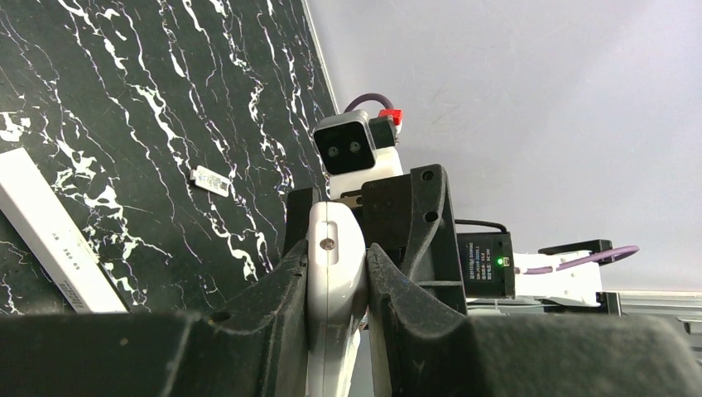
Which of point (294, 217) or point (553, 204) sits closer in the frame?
point (294, 217)

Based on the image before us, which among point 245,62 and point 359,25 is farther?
point 359,25

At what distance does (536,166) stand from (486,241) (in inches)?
19.27

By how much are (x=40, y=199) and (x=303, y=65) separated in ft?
1.591

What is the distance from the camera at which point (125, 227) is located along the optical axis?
0.337m

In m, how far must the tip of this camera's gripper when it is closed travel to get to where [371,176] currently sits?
0.133

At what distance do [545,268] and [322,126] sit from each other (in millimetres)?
311

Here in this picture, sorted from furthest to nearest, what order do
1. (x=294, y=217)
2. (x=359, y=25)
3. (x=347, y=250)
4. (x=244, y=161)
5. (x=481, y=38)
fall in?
(x=359, y=25) > (x=481, y=38) > (x=244, y=161) > (x=294, y=217) > (x=347, y=250)

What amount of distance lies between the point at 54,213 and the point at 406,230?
25.9 cm

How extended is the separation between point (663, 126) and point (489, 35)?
0.328m

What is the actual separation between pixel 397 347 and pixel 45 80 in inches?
14.40

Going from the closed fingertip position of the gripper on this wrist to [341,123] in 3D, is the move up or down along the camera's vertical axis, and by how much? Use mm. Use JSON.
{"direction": "up", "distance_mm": 75}

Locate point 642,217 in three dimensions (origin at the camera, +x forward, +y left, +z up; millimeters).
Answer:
(670, -566, -29)

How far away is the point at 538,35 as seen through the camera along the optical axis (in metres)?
0.602

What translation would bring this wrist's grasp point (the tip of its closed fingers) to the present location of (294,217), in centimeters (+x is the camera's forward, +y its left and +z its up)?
(10.2, 3.3, 0.7)

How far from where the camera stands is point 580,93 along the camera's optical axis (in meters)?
0.616

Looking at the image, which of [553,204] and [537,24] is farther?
[553,204]

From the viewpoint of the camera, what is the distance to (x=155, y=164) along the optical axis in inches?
14.60

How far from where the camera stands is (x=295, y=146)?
0.602 meters

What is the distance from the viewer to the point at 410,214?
0.240m

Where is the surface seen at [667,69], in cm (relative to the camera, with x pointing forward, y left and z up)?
(55.9, -51.1, 20.9)

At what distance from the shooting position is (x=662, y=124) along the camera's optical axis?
1.947 feet

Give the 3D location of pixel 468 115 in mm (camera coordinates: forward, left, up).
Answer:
(705, -244, 171)

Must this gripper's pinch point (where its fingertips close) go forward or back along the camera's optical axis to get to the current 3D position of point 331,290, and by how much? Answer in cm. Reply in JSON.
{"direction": "back", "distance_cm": 4.0}

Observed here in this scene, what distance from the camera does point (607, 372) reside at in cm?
3.0

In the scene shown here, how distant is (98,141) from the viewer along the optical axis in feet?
1.060

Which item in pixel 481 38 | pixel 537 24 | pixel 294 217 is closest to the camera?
pixel 294 217
